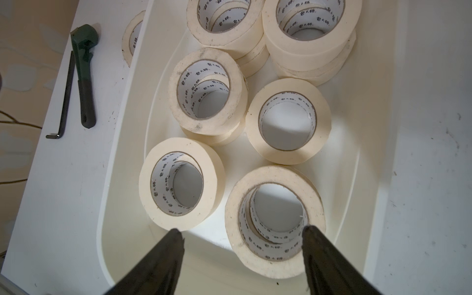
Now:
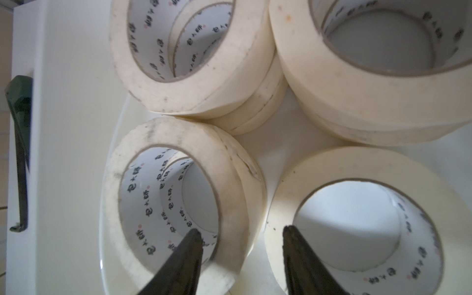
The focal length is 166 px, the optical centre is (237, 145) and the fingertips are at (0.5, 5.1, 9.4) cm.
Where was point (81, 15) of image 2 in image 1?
out of view
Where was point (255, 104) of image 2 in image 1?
[251, 55]
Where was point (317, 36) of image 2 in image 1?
[277, 24]
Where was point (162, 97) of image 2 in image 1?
[210, 39]
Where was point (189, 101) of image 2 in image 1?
[223, 41]
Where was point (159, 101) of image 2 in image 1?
[208, 40]
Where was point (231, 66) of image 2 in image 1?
[244, 30]
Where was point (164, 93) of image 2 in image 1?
[211, 37]
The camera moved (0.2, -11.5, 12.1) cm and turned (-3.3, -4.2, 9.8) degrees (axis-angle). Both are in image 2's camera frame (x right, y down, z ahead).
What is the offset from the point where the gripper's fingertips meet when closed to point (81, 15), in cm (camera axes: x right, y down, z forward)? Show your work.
Match in image 1: out of view, so can't triangulate
Estimated depth ≈ 13.0 cm
Right of the camera ≈ -12.3 cm
Down from the camera ≈ -9.6 cm
From the fingertips = (right, down, depth) − fingertips = (-12.3, -9.6, 13.0) − (0.5, 5.1, 9.4) = (-12.8, -14.7, 3.6) cm
Would closing now pinch that exact spot? no
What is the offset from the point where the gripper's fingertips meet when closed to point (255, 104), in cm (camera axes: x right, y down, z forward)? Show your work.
Match in image 1: (251, 55)
Lens distortion: small, but non-square pixels can throw off triangulation
Estimated depth ≈ 11.8 cm
Right of the camera ≈ 1.3 cm
Down from the camera ≈ -2.7 cm
From the fingertips = (right, down, depth) − fingertips = (1.3, -2.7, 11.8) − (0.5, 5.1, 9.4) = (0.8, -7.8, 2.4) cm
Would closing now pinch that exact spot? no
